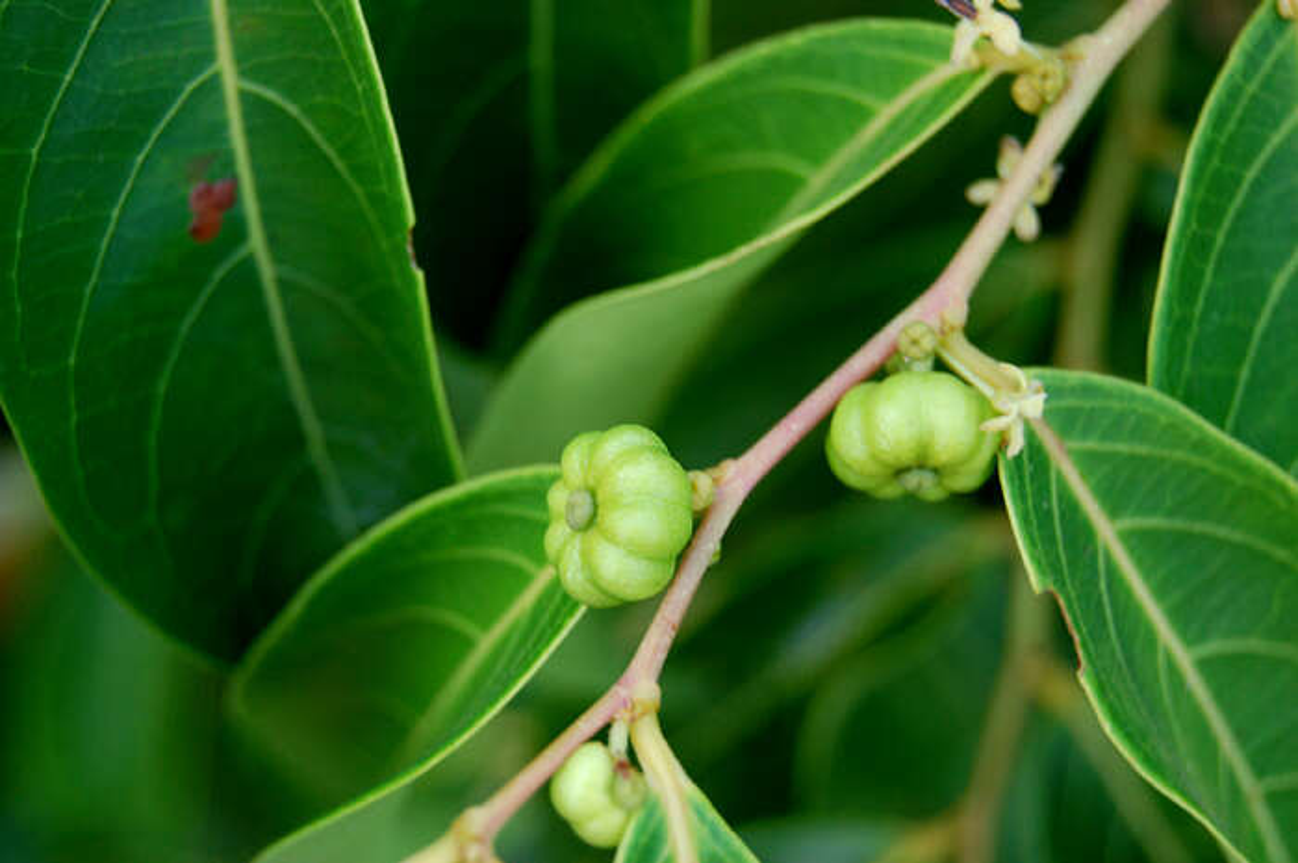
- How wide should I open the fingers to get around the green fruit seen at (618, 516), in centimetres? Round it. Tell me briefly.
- The green fruit seen at (618, 516) measures 1 centimetre across.
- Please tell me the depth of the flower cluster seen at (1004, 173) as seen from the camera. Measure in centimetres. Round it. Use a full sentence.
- In camera coordinates, the flower cluster seen at (1004, 173) has a depth of 15 centimetres.
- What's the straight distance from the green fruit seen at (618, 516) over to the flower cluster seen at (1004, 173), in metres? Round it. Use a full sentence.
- A straight line from the green fruit seen at (618, 516) to the flower cluster seen at (1004, 173) would be 0.04 metres long.
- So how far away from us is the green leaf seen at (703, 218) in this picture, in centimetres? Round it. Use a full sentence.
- The green leaf seen at (703, 218) appears at a camera distance of 17 centimetres.
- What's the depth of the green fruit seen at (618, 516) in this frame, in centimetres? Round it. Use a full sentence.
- The green fruit seen at (618, 516) lies at roughly 13 centimetres from the camera.
